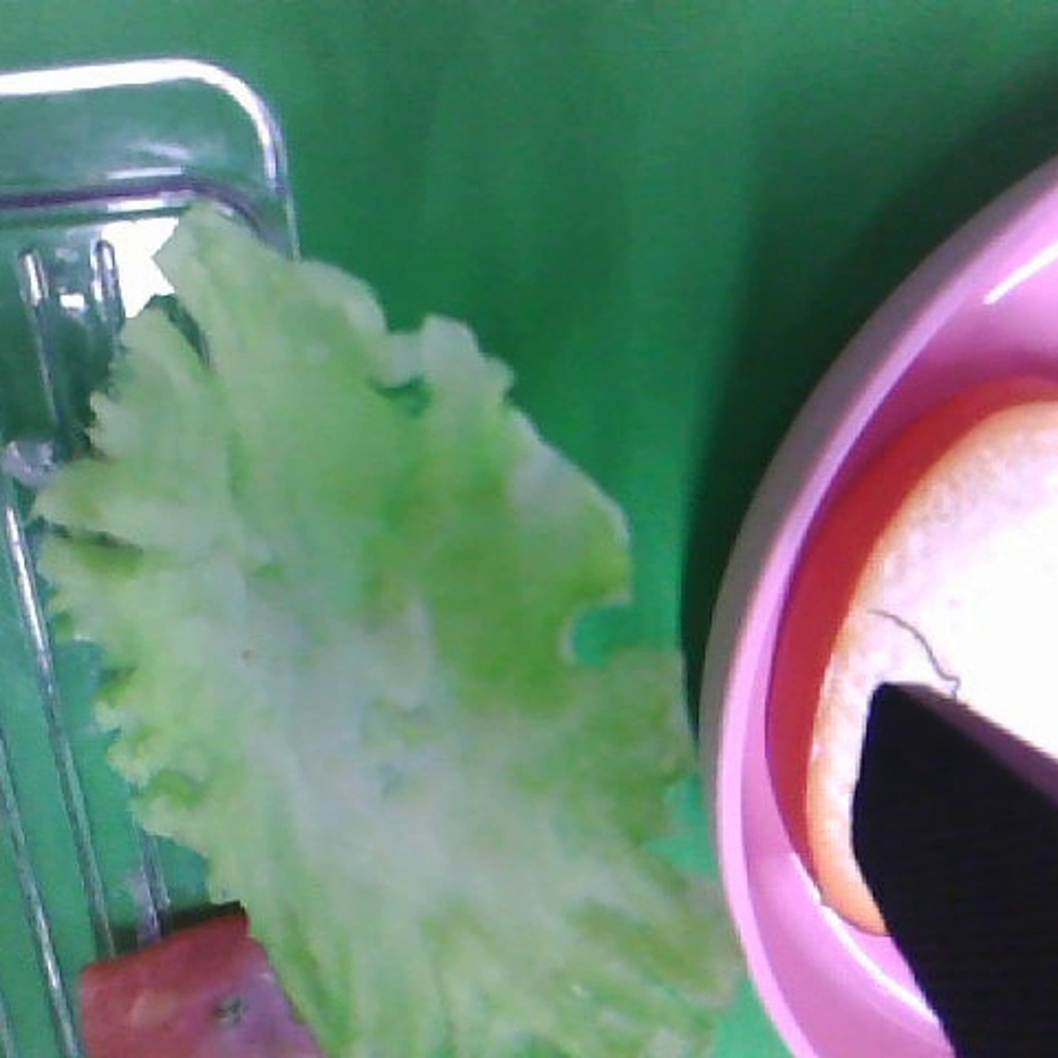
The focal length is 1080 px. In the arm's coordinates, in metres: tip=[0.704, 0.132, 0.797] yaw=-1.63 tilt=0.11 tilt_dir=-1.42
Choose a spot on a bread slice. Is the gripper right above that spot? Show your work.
Bread slice: pixel (990, 600)
Going straight down, the gripper lands at: (420, 766)
Gap right in the image ≈ 0.093 m
Gap up in the image ≈ -0.001 m
Image right, in the arm's axes = (cos(yaw), sin(yaw)) = (cos(-1.63), sin(-1.63)) = (-0.059, -0.998)
Image up, in the arm's axes = (-sin(yaw), cos(yaw)) = (0.998, -0.059)
Move = gap right * image right + gap up * image up = 0.093 * (-0.059, -0.998) + (-0.001) * (0.998, -0.059) = (-0.006, -0.093) m
Target = tip + move = (0.704, 0.132) + (-0.006, -0.093) = (0.698, 0.039) m
Distance to move = sqrt((-0.006)^2 + (-0.093)^2) = 0.093 m
Lined up (within 0.02 m)? 0.093 >= 0.02, so no
